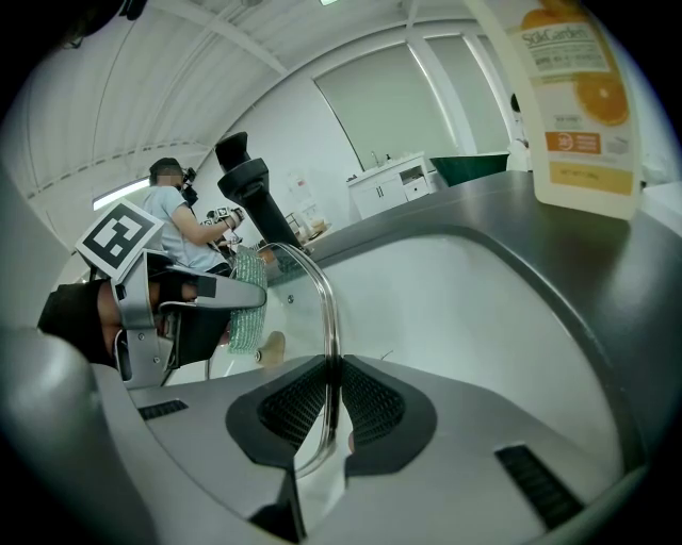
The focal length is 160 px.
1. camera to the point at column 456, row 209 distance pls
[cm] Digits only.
13.9
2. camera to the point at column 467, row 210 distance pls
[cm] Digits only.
12.7
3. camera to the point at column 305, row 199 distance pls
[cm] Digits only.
215.2
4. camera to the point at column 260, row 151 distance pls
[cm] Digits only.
204.8
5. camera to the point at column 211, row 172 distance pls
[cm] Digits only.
223.9
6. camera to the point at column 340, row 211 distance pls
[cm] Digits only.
245.0
